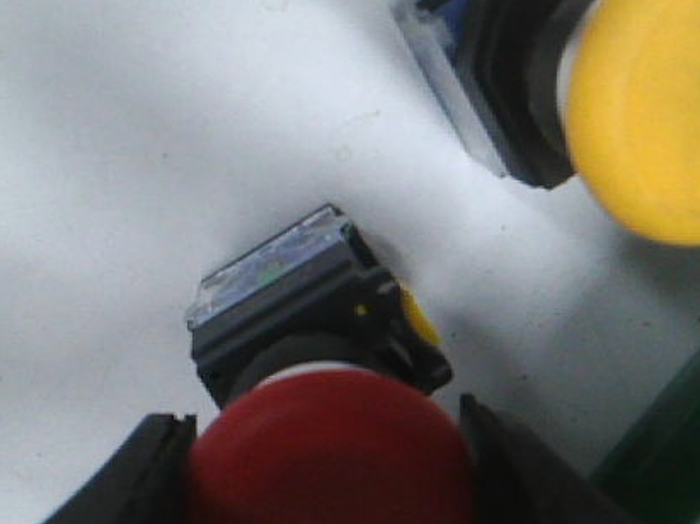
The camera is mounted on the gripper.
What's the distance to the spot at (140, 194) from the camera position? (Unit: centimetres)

16.4 cm

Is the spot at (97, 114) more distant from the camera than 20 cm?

no

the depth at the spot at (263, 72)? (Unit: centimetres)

16.2 cm

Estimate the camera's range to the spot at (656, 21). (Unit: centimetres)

9.6 cm

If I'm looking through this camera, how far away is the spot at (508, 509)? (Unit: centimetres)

10.1 cm

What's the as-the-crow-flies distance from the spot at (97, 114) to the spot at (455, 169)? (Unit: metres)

0.073 m

